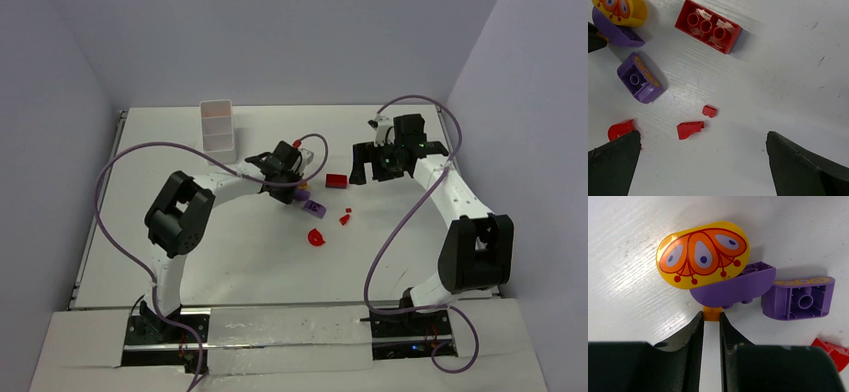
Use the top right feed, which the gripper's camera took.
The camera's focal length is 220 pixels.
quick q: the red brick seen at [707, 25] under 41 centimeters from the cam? yes
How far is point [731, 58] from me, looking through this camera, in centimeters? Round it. 26 centimeters
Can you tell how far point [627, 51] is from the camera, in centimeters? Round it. 29 centimeters
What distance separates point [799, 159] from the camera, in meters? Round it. 0.09 meters
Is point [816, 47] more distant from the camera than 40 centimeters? no
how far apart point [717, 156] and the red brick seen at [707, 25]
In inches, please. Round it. 6 inches
